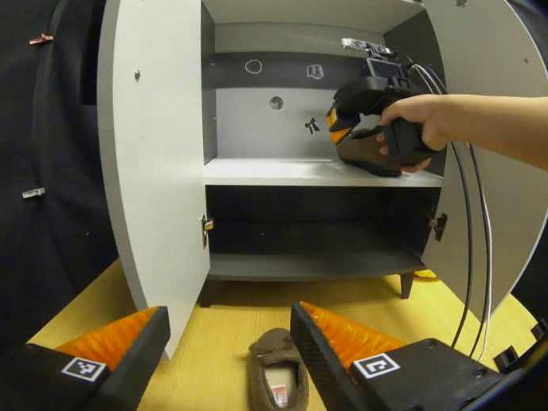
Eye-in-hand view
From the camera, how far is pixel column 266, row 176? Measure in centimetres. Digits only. 42.8
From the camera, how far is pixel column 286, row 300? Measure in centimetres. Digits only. 55.9
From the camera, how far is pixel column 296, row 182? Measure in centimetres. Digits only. 42.3
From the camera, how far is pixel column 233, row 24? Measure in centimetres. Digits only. 53.3
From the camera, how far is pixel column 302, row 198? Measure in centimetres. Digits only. 71.6
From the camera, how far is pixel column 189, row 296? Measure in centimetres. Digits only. 34.6
